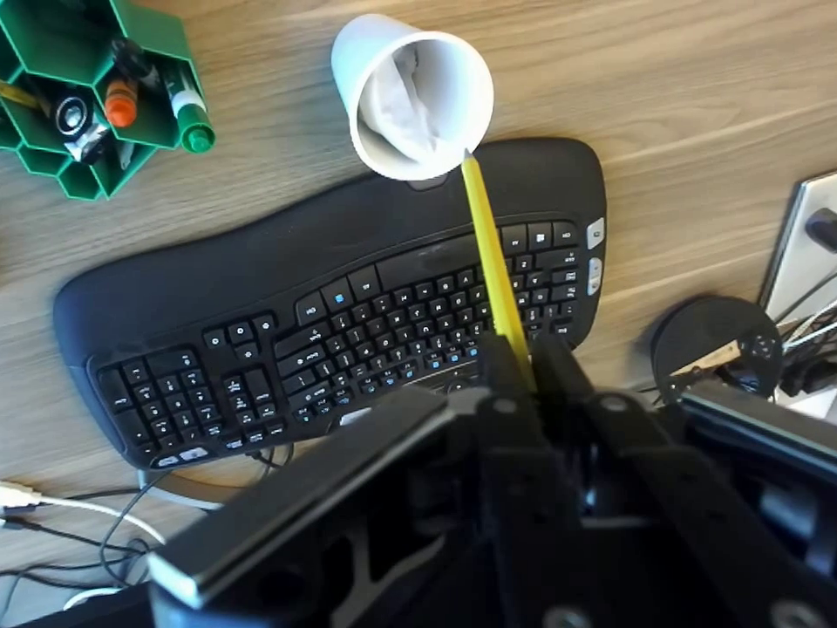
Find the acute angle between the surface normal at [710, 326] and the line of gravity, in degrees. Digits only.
34
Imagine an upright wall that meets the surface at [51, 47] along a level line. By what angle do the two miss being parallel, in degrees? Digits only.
16
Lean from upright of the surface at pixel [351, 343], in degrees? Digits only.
81
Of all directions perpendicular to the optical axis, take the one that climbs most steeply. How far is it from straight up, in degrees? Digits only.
48
